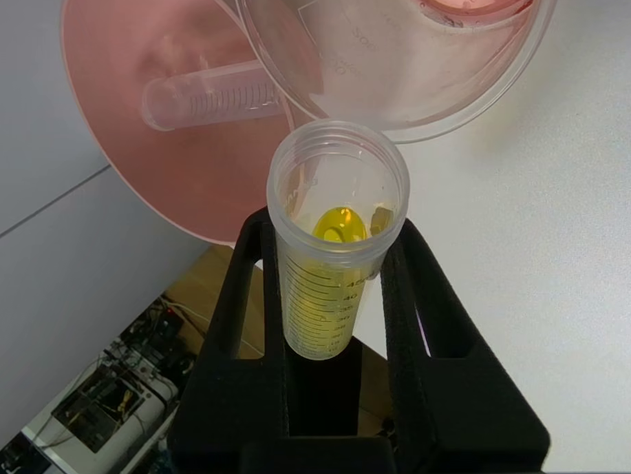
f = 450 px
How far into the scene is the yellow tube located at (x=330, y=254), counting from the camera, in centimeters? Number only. 10.3
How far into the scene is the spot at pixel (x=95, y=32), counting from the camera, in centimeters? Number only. 22.9
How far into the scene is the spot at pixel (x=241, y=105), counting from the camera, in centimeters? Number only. 23.5
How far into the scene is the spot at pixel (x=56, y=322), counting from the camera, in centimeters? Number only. 49.3
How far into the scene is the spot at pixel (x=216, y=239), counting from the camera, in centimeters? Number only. 25.6
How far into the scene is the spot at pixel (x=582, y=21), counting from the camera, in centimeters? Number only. 17.9
